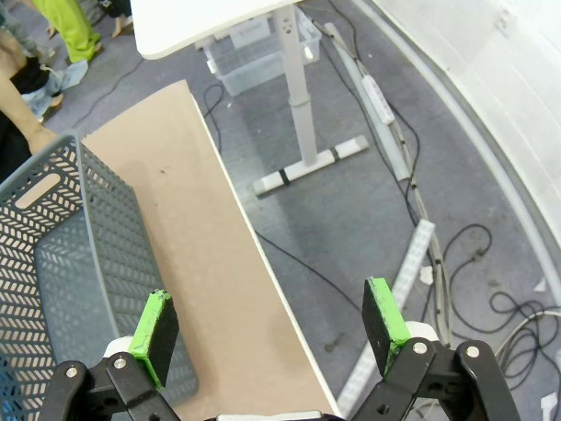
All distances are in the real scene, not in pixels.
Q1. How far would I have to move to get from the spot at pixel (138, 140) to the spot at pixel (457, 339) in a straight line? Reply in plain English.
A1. The estimated distance from the spot at pixel (457, 339) to the spot at pixel (138, 140) is 47.7 inches.

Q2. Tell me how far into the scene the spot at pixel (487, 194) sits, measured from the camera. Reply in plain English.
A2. The spot at pixel (487, 194) has a depth from the camera of 48.0 inches.

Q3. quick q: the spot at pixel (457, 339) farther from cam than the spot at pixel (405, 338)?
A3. Yes.

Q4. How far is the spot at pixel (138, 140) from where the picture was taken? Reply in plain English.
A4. The spot at pixel (138, 140) sits 17.0 inches from the camera.

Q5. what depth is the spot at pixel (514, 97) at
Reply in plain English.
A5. The spot at pixel (514, 97) lies at roughly 38.6 inches from the camera.

